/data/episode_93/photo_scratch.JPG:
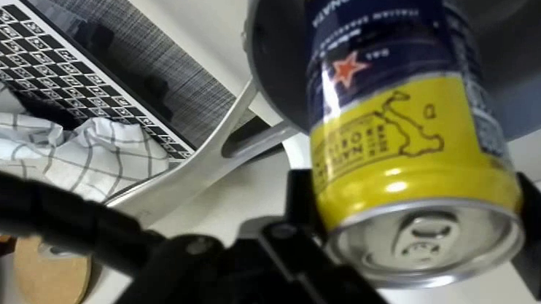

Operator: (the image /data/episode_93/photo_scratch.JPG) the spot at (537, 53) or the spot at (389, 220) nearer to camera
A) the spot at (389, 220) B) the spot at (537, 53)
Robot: A
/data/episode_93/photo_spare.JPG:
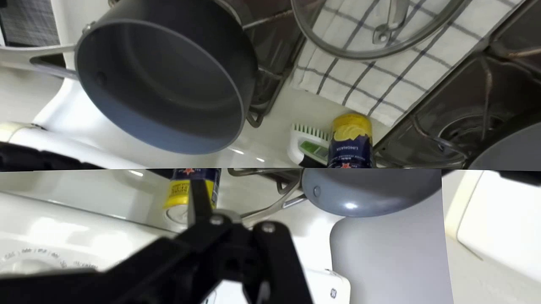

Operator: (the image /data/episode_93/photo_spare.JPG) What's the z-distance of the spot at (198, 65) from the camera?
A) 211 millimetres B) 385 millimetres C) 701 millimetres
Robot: B
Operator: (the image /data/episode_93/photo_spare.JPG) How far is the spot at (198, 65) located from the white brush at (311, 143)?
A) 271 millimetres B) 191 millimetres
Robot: B
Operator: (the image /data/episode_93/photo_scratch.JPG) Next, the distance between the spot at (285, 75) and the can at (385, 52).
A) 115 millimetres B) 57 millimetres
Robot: A
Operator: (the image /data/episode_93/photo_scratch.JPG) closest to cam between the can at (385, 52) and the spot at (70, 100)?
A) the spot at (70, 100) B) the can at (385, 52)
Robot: B
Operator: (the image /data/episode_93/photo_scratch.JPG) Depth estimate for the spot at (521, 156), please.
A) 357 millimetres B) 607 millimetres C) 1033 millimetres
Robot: A
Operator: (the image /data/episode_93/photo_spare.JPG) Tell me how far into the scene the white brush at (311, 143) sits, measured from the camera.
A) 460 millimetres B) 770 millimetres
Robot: A
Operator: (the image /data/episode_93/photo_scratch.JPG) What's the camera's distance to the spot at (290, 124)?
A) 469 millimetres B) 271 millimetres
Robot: B
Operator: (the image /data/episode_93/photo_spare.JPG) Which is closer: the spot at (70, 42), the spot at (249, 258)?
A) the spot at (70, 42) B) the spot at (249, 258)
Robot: B
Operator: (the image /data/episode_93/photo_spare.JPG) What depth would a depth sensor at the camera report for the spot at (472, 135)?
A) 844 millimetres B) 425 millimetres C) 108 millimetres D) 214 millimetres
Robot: B
